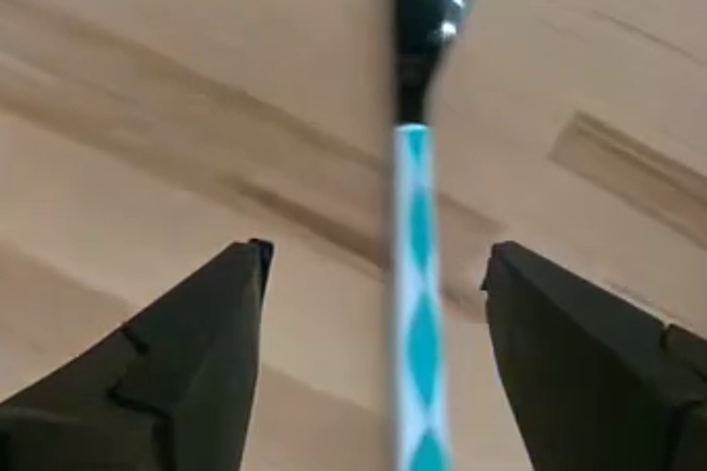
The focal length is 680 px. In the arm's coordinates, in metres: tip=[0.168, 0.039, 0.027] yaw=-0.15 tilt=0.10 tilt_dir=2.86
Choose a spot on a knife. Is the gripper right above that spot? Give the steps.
Knife: pixel (415, 208)
Going straight down, the gripper lands at: (393, 198)
Gap right in the picture ≈ 0.004 m
Gap up in the picture ≈ -0.001 m
Picture right, in the arm's axes = (cos(yaw), sin(yaw)) = (cos(-0.15), sin(-0.15)) = (0.989, -0.149)
Picture up, in the arm's axes = (-sin(yaw), cos(yaw)) = (0.149, 0.989)
Move = gap right · picture right + gap up · picture up = 0.004 · (0.989, -0.149) + (-0.001) · (0.149, 0.989) = (0.004, -0.002) m
Goal = tip + move = (0.168, 0.039) + (0.004, -0.002) = (0.172, 0.037) m
Length of the move = √(0.004² + (-0.002)²) = 0.004 m
Lined up (within 0.02 m)? 0.004 < 0.02, so yes
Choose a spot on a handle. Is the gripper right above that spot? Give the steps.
Handle: pixel (419, 395)
Going straight down, the gripper lands at: (393, 198)
Gap right in the picture ≈ 0.007 m
Gap up in the picture ≈ -0.045 m
Picture right, in the arm's axes = (cos(yaw), sin(yaw)) = (cos(-0.15), sin(-0.15)) = (0.989, -0.149)
Picture up, in the arm's axes = (-sin(yaw), cos(yaw)) = (0.149, 0.989)
Move = gap right · picture right + gap up · picture up = 0.007 · (0.989, -0.149) + (-0.045) · (0.149, 0.989) = (0.000, -0.046) m
Goal = tip + move = (0.168, 0.039) + (0.000, -0.046) = (0.168, -0.007) m
Length of the move = √(0.000² + (-0.046)²) = 0.046 m
Lined up (within 0.02 m)? 0.046 ≥ 0.02, so no
